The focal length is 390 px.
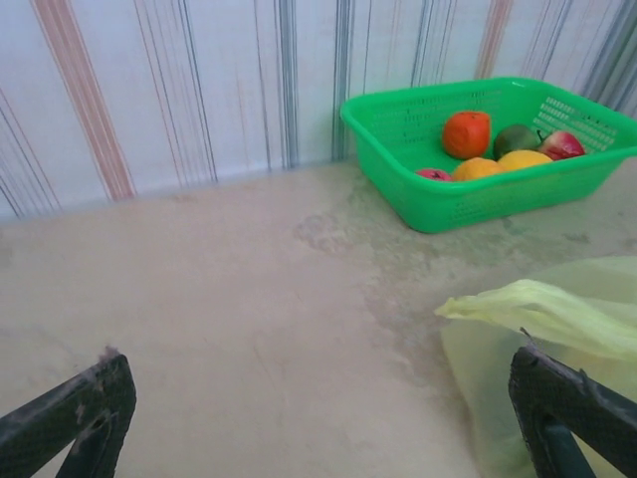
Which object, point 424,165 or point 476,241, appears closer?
point 476,241

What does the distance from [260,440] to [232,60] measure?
458 mm

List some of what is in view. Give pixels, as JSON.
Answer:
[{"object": "bag", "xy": [557, 323]}]

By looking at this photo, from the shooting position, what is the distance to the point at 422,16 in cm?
57.0

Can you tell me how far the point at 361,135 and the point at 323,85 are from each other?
0.147 metres

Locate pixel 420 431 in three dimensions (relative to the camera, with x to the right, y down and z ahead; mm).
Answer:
(84, 154, 304)

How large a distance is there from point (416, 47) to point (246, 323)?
490 millimetres

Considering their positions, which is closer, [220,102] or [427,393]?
[427,393]

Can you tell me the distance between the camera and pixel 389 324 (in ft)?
1.248

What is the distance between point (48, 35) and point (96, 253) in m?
0.253

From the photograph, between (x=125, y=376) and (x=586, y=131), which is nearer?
(x=125, y=376)

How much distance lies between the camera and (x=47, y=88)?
46.7 cm

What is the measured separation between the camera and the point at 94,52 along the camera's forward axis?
46.1cm

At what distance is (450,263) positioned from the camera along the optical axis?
0.442 meters

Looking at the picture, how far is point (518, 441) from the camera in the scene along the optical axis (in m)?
0.295

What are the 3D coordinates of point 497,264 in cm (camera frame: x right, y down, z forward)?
(20.9, 3.2, 44.1)

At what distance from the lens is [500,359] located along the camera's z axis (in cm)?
34.9

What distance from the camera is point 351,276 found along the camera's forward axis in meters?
0.427
